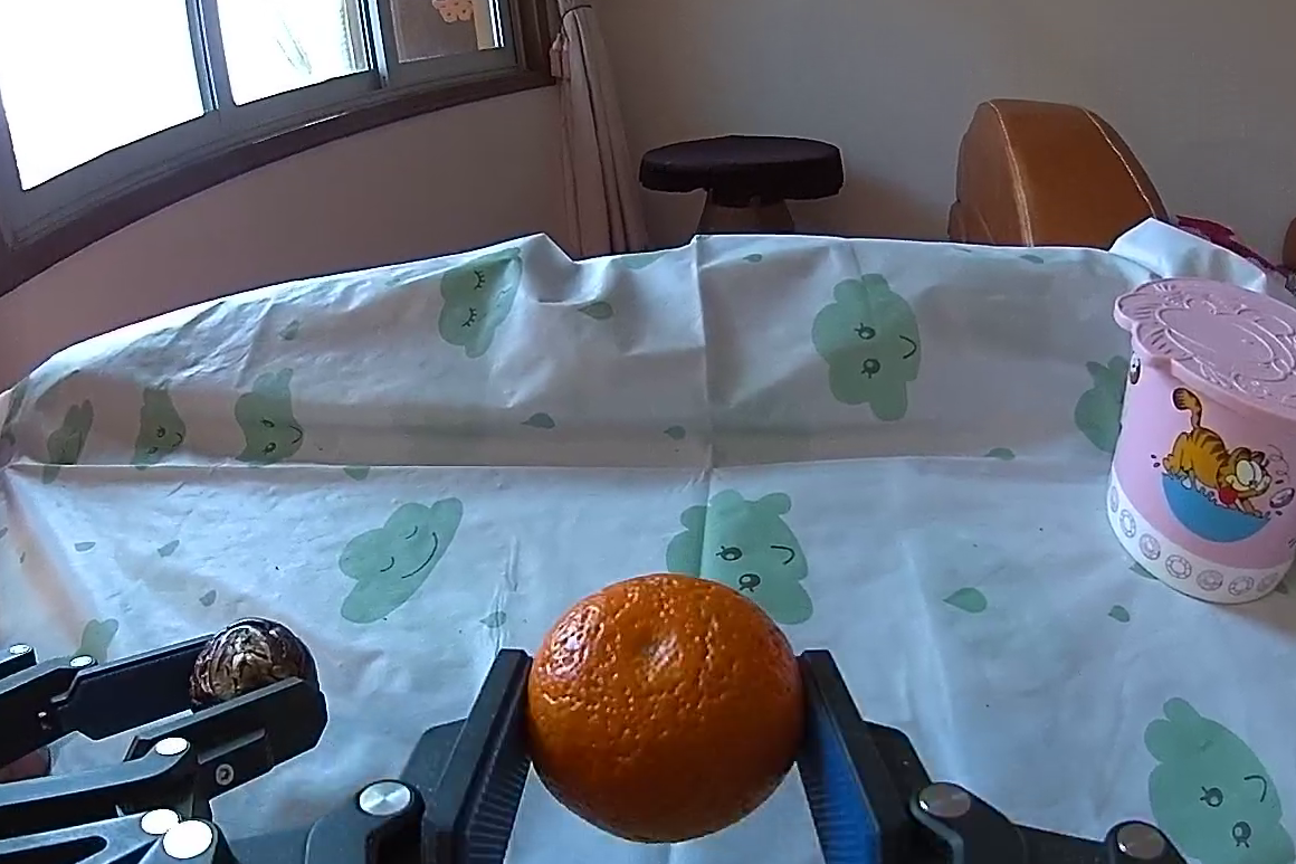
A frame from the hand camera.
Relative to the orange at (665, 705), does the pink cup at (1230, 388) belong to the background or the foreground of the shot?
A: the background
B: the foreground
A
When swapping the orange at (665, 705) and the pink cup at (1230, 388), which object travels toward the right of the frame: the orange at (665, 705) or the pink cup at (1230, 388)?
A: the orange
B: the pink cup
A
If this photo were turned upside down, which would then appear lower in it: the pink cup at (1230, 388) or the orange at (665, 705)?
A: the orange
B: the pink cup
B
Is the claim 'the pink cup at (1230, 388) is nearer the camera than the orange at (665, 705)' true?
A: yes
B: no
B
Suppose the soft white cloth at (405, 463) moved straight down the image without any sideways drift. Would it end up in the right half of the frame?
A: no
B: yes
A
